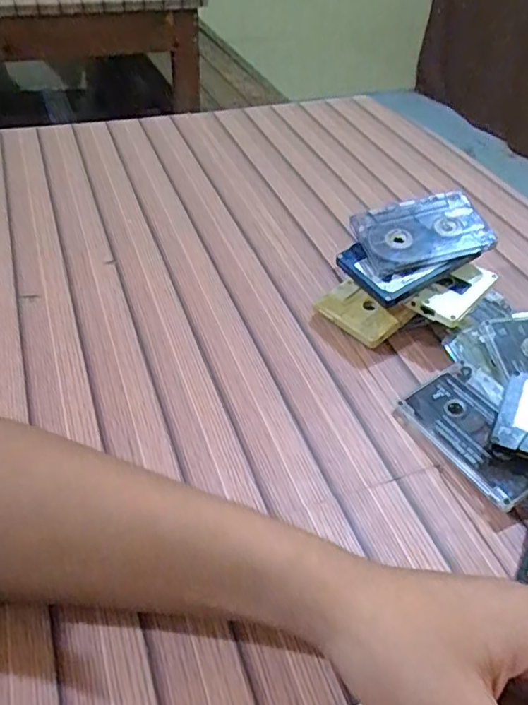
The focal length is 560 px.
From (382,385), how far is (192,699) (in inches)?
9.53

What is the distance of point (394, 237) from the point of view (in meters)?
0.438

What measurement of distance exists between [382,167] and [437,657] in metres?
0.630

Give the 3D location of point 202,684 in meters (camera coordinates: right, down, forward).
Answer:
(-0.030, 0.159, 0.266)

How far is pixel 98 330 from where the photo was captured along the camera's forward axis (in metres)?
0.435

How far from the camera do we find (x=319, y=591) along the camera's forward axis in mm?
227

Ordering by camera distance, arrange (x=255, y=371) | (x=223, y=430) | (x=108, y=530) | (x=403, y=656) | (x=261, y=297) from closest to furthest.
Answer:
(x=403, y=656), (x=108, y=530), (x=223, y=430), (x=255, y=371), (x=261, y=297)

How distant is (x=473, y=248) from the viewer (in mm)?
435

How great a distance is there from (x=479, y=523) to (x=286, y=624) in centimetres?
15.8

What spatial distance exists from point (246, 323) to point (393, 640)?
28.1cm

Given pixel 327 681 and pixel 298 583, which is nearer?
pixel 298 583

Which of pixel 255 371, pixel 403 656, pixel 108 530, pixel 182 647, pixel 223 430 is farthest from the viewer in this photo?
pixel 255 371

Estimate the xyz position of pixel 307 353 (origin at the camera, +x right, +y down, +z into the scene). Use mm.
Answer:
(34, 1, 433)

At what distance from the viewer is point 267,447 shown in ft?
1.205

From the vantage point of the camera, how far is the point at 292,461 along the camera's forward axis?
1.178 feet

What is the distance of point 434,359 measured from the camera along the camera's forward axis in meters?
0.440

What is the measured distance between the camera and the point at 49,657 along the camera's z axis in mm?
273

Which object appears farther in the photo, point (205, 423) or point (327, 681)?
point (205, 423)

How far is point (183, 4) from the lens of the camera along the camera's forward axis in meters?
1.199

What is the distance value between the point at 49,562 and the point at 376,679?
0.150 metres

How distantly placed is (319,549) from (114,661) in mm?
120

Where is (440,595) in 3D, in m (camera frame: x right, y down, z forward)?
(0.073, 0.100, 0.230)

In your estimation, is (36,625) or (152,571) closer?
(152,571)
